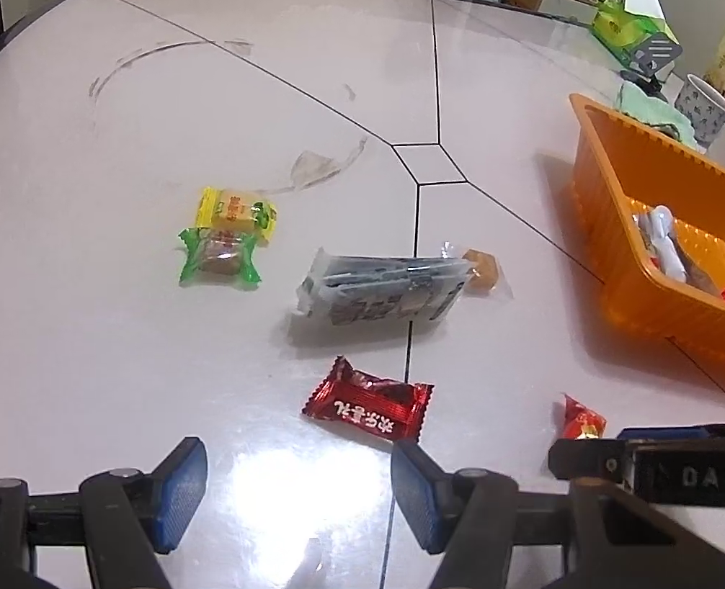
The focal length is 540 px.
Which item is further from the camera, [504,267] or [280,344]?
[504,267]

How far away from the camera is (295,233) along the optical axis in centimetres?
31.2

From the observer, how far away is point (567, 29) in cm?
75.7

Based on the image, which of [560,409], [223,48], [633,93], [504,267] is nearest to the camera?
[560,409]

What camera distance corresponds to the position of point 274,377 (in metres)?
0.251

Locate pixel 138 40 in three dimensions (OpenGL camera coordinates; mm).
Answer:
(-193, 230, -410)

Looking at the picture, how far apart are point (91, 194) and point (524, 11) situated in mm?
736

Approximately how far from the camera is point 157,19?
44.2cm

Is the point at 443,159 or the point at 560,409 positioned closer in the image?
the point at 560,409

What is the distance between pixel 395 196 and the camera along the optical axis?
1.168 ft

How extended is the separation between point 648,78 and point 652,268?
614 mm

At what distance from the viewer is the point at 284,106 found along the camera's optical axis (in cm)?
39.0

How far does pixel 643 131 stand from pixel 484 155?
15.2 cm

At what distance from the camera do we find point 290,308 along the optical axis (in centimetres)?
27.8

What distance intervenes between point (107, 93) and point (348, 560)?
358 mm

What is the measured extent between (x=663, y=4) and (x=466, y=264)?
56.46 inches

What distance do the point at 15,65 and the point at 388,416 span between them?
1.349ft

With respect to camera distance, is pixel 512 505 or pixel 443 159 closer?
pixel 512 505

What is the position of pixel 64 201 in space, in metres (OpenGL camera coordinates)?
(-0.175, 0.058, -0.281)

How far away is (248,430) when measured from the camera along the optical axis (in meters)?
0.232

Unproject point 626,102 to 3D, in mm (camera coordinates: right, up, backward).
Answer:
(326, 233, -569)

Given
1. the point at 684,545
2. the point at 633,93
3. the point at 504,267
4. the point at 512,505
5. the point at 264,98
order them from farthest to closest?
the point at 633,93, the point at 264,98, the point at 504,267, the point at 512,505, the point at 684,545

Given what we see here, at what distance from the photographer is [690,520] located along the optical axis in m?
0.263
